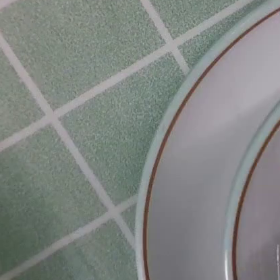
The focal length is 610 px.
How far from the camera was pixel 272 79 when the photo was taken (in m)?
0.196

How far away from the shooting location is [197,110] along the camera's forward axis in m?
0.194

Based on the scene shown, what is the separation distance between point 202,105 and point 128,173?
39 mm

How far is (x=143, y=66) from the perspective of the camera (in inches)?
8.27

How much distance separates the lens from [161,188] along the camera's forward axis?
0.197 metres

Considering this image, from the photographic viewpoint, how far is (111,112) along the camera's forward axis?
21.2cm

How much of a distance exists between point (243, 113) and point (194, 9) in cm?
4.0

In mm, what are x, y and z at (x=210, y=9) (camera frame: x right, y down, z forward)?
(24, -45, 209)

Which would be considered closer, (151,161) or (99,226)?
(151,161)

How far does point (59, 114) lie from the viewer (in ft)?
0.693

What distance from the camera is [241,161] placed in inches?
7.92

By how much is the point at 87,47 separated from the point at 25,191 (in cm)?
5.3

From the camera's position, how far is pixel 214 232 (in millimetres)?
203

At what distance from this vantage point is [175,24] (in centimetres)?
20.9

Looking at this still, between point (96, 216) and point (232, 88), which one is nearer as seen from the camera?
point (232, 88)

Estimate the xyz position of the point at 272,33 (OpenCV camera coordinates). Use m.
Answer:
(0.042, -0.034, 0.193)

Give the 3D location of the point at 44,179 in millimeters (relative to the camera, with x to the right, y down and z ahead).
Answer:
(-32, 13, 214)

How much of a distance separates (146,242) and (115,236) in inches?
0.84

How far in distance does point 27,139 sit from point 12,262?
43 millimetres

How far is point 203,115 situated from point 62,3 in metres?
0.060

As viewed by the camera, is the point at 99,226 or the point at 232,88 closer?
the point at 232,88
